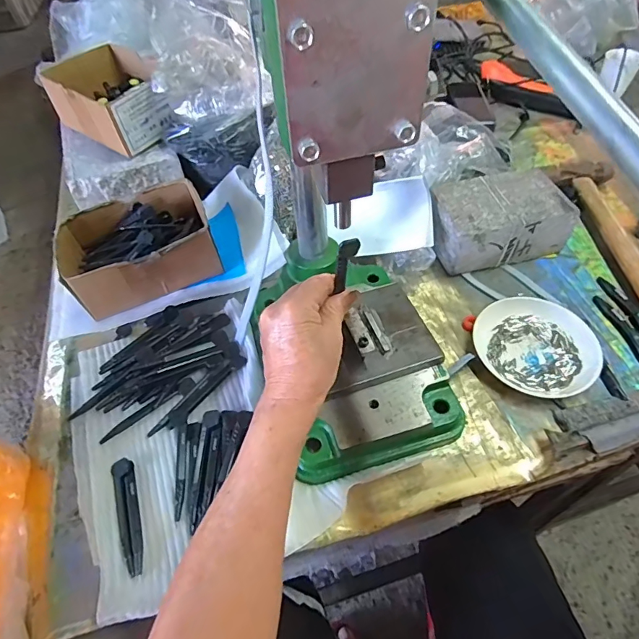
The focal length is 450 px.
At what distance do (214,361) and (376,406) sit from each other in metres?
0.175

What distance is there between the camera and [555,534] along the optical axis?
0.818m

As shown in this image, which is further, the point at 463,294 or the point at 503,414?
the point at 463,294

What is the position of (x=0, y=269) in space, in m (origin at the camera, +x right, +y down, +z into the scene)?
(-0.897, -0.139, 1.251)

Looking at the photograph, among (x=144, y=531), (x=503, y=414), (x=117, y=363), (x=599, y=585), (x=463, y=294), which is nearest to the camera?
(x=144, y=531)

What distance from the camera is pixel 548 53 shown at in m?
0.215

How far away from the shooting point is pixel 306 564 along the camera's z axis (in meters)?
0.358

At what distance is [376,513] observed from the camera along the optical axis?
1.184ft

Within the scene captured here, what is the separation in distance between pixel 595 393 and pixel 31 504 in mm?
523

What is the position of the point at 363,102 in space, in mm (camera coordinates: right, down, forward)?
(23, -114, 233)

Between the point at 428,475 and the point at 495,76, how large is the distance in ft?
2.273

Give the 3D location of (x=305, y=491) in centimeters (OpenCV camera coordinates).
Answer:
(-1.2, 14.6, 37.9)

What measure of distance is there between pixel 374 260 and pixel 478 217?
125 mm

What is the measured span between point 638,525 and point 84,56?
1192 mm

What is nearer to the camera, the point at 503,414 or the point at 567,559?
the point at 503,414

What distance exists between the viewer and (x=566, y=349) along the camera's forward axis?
1.488 feet

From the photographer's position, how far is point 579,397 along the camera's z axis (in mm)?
423

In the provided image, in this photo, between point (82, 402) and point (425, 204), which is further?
point (425, 204)

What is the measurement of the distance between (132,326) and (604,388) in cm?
49.2

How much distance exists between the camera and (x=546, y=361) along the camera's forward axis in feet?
1.469

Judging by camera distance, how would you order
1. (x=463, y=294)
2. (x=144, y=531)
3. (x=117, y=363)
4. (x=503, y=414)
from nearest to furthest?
(x=144, y=531), (x=503, y=414), (x=117, y=363), (x=463, y=294)

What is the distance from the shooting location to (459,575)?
461mm

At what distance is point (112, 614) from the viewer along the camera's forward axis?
1.015 ft
